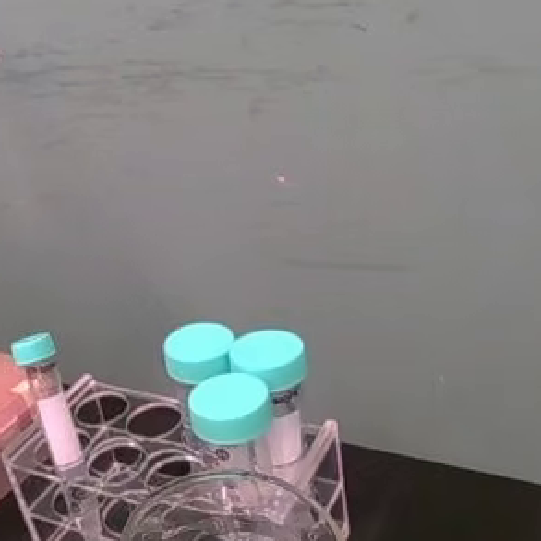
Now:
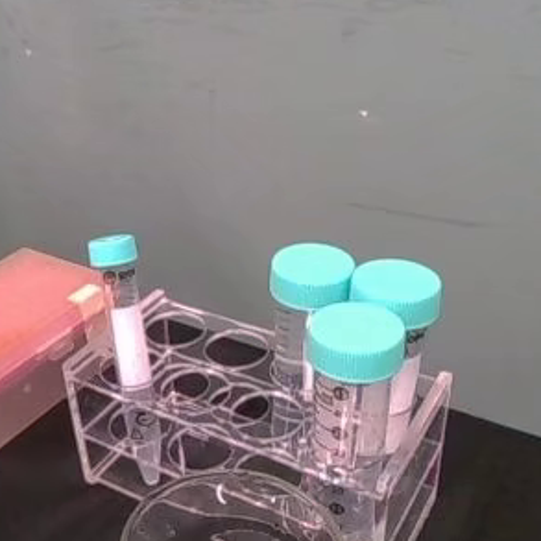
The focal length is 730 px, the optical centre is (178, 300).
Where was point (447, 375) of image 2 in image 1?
[332, 423]
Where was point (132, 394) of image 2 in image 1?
[65, 473]
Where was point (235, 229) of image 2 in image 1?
[185, 296]
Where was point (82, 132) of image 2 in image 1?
[34, 222]
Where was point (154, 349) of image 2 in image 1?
[83, 430]
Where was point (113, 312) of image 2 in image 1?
[40, 403]
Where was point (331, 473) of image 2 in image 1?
hidden
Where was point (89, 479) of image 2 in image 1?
out of view
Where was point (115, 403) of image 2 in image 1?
[53, 483]
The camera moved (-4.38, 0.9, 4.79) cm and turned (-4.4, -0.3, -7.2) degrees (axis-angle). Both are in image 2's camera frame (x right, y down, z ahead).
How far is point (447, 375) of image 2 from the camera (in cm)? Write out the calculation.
In image 1: (332, 423)
Lens distortion: small
Without the rotation = (332, 423) rotated by (4.4, 0.3, 7.2) degrees = (321, 385)
Parallax in x = 321 - 447 = -126 px
Pixels from centre = 321 - 178 = 143 px
Depth = (focal length · move right - pixels from centre · move ahead) / parallax = (730 · (-4.38) - 143 · 4.79) / (-126) = (-3197.4 - 684.97) / (-126) = -3882.37 / (-126) = 30.8 cm
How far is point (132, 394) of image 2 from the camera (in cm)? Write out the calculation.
In image 1: (65, 473)
Lens distortion: small
Without the rotation = (65, 473) rotated by (4.4, 0.3, 7.2) degrees = (53, 400)
Parallax in x = 53 - 132 = -79 px
Pixels from centre = 53 - 178 = -125 px
Depth = (focal length · move right - pixels from centre · move ahead) / parallax = (730 · (-4.38) - (-125) · 4.79) / (-79) = (-3197.4 - (-598.75)) / (-79) = -2598.65 / (-79) = 32.9 cm
